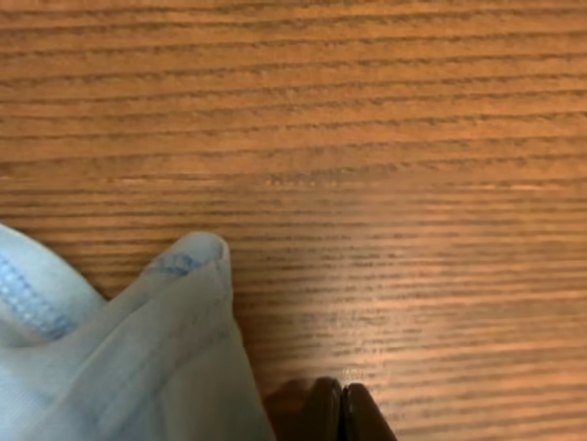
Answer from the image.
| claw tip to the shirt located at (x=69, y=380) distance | 6.2 centimetres |
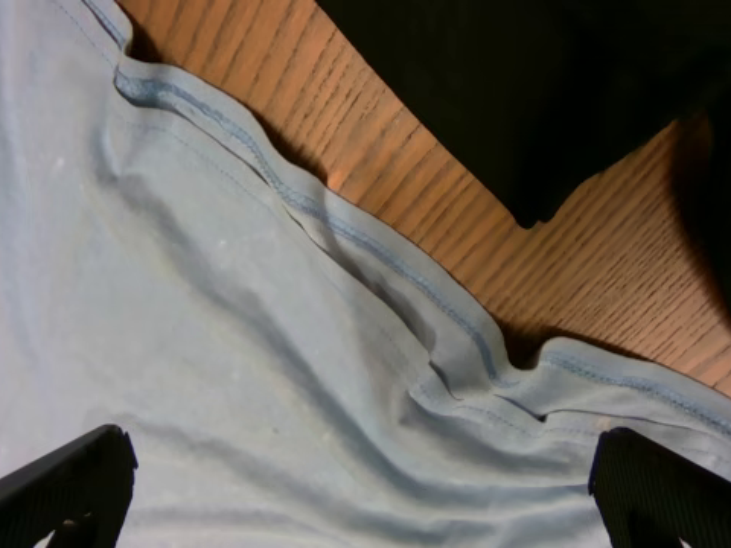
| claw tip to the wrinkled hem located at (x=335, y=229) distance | 12.8 centimetres |
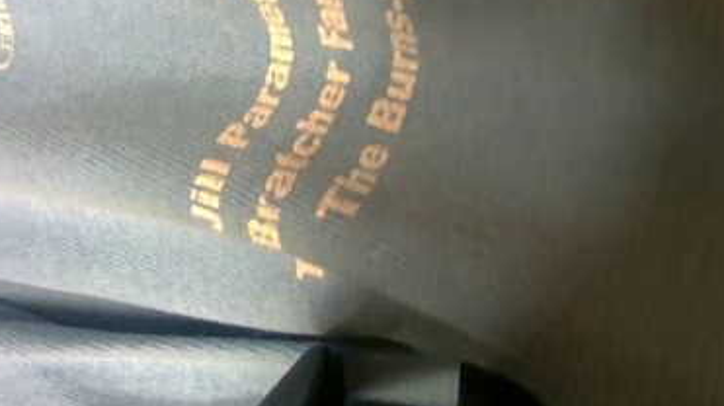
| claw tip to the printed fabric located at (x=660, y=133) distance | 5.3 centimetres |
